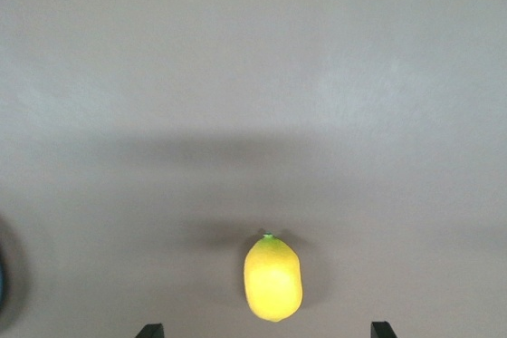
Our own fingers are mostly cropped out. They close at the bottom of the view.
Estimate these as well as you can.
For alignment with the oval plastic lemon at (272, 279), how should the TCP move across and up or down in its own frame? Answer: Left 6 millimetres, then down 38 millimetres.
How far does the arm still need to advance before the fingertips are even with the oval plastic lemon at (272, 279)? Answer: 175 millimetres.
